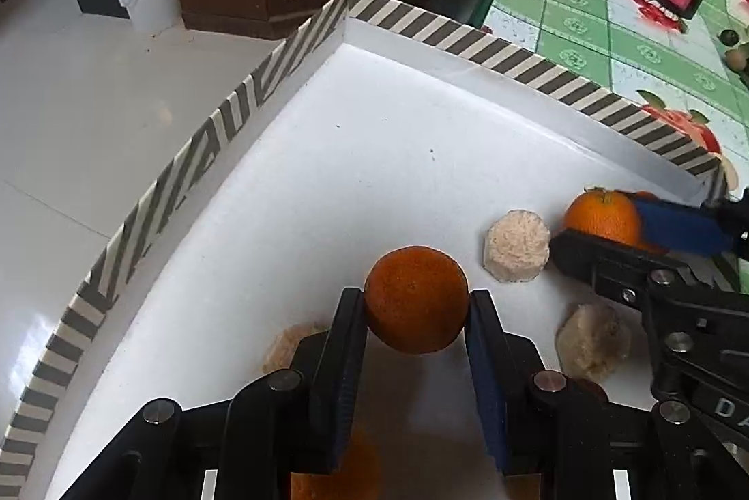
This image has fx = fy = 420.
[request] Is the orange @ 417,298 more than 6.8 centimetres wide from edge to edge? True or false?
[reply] False
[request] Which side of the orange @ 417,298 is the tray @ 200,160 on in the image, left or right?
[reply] left
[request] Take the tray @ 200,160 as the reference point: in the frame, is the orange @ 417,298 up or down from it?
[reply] down
